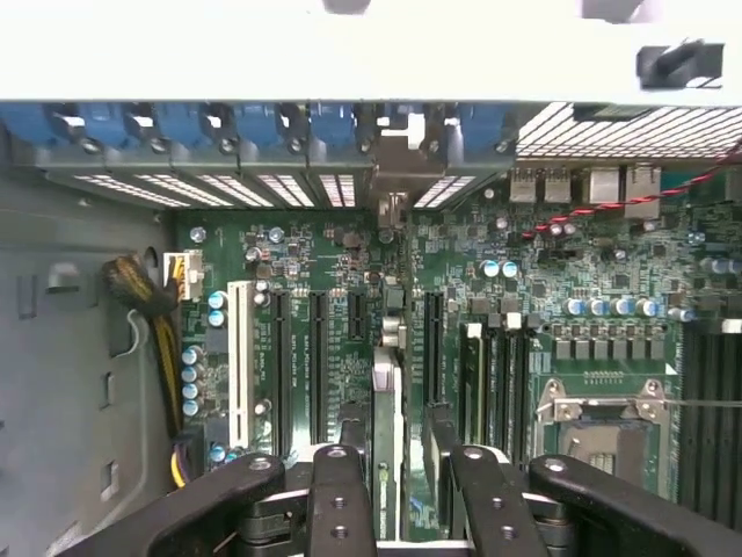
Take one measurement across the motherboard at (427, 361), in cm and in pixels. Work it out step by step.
True size ≈ 27.7 cm
Endpoints: (183, 390), (684, 331)
Apparent size = √((684 − 183)² + (390 − 331)²) = 504 px
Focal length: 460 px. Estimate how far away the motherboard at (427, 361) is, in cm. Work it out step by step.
Distance = focal length × true size ÷ apparent size = 460 × 27.7 ÷ 504 = 25.3 cm
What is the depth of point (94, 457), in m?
0.182
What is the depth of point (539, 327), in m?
0.250
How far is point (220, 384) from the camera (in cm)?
24.8
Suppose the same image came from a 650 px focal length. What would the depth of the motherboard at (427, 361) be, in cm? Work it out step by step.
Distance = focal length × true size ÷ apparent size = 650 × 27.7 ÷ 504 = 35.7 cm
